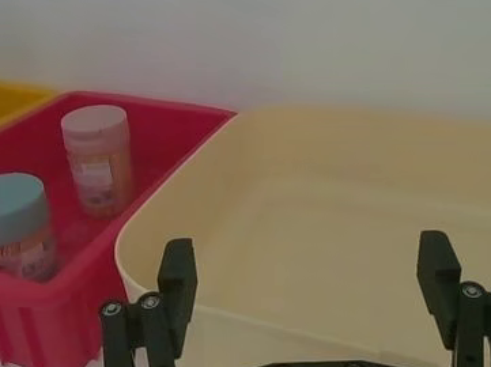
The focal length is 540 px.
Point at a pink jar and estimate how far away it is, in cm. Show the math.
Location: (94, 129)
Opposite edges: (92, 106), (107, 216)
Apparent span = √((107 - 92)² + (216 - 106)²) = 111 px
True span ≈ 8.9 cm
Depth = focal length × true span / apparent span = 540 × 8.9 / 111 = 43.3 cm
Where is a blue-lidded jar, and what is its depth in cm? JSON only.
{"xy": [3, 211], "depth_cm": 29.7}
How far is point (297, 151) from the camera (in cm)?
46.8
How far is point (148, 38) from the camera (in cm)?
48.7
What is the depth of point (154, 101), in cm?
48.5
